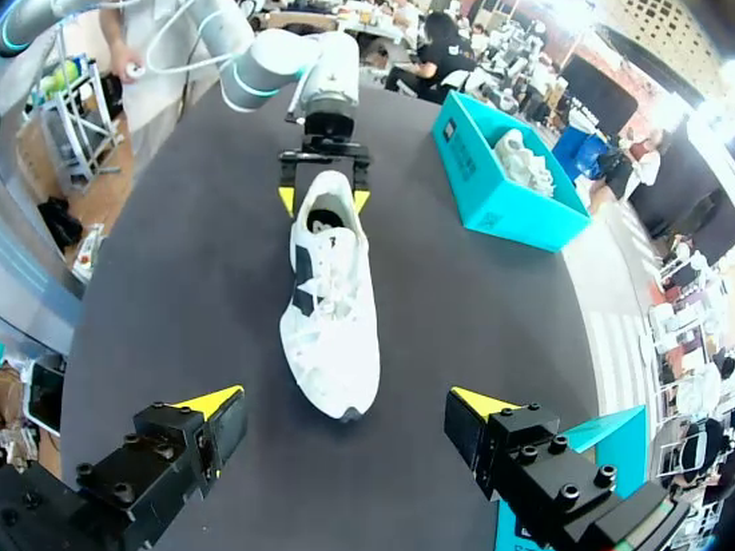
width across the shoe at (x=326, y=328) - 8.9 centimetres
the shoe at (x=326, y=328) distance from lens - 28.3 centimetres
